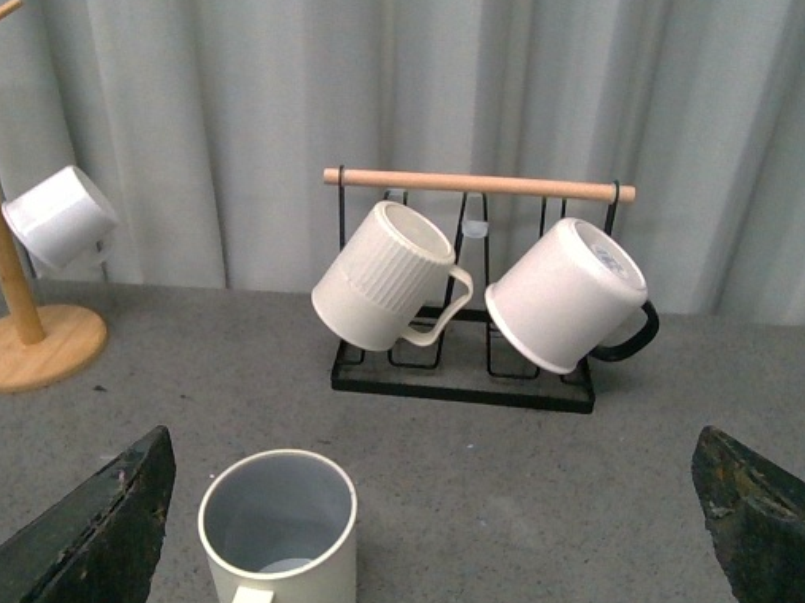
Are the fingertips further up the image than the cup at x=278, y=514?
yes

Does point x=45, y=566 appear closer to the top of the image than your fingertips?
no

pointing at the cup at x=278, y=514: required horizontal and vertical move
left: 63 mm / down: 233 mm

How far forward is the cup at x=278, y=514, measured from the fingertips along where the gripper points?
about 190 mm

